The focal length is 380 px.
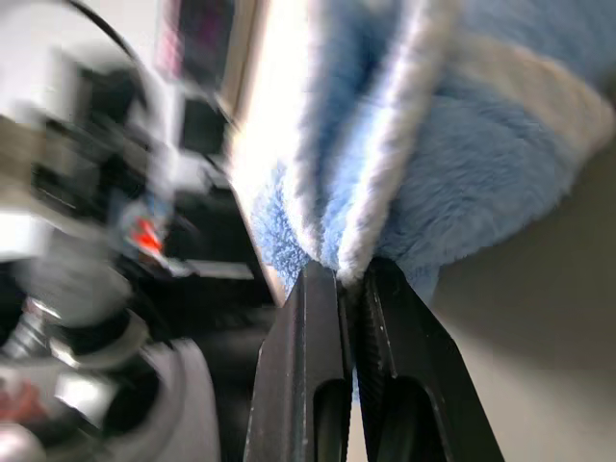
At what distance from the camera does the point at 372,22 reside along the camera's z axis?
0.078 metres

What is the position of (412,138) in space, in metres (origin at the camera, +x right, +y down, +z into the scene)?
(0.020, -0.017, 0.070)

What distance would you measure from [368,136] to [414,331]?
3.7 centimetres

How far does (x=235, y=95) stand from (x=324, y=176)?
1.648ft

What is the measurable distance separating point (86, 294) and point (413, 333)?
0.276 meters

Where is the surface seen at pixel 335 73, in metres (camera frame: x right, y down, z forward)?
(0.007, -0.033, 0.079)

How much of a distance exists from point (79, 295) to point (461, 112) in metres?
0.286

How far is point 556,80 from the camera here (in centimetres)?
7.4

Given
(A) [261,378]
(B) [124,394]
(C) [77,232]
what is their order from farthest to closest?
(B) [124,394] → (C) [77,232] → (A) [261,378]

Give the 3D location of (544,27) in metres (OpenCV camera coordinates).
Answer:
(0.050, -0.042, 0.077)

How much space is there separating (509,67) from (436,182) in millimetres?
26

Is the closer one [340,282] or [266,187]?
[340,282]

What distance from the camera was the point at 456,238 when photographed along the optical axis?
0.079 meters

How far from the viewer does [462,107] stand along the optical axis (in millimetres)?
73

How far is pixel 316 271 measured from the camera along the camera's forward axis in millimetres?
76

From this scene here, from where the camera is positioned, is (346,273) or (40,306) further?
(40,306)

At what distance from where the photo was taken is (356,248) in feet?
0.239

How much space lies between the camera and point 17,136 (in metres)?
0.190

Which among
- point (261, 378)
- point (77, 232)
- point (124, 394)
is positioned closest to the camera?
point (261, 378)

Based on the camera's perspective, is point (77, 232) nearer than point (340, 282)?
No

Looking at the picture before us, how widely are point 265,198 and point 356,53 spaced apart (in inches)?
1.84

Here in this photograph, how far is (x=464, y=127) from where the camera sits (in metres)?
0.073

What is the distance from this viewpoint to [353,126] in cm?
7.8
